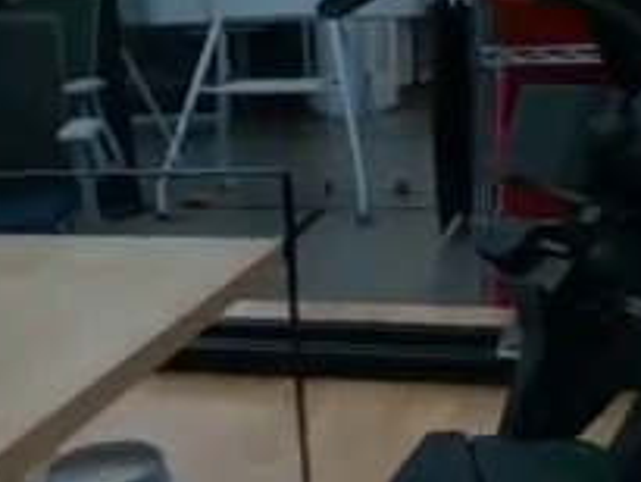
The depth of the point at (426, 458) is 96 mm.
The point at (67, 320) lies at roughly 385 mm from the camera.
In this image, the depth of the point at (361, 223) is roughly 4182 mm.
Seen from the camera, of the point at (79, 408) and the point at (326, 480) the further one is the point at (326, 480).
